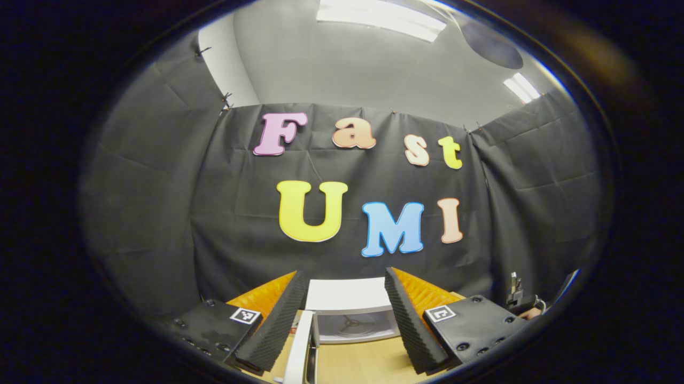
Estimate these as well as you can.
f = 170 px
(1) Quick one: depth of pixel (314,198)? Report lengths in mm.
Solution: 847 mm.
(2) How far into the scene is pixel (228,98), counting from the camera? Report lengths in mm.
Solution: 904 mm.
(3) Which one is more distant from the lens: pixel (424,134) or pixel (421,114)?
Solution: Pixel (421,114).
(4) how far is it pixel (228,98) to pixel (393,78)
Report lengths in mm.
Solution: 1899 mm.
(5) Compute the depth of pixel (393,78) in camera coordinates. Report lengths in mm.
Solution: 1623 mm.
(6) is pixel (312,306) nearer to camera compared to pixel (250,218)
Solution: Yes.
